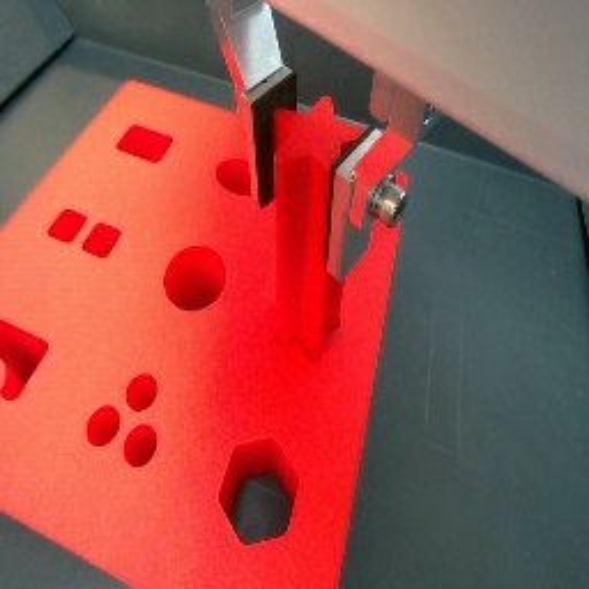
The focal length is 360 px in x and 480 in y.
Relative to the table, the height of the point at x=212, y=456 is forty-nine millimetres.
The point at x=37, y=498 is fifty millimetres above the table.
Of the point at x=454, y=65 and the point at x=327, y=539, the point at x=327, y=539 is lower.
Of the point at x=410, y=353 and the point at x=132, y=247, the point at x=410, y=353 is lower.
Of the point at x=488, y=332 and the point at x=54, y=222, the point at x=488, y=332 is lower.
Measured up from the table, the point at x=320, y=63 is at thirty-seven millimetres.
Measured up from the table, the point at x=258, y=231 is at forty-nine millimetres.
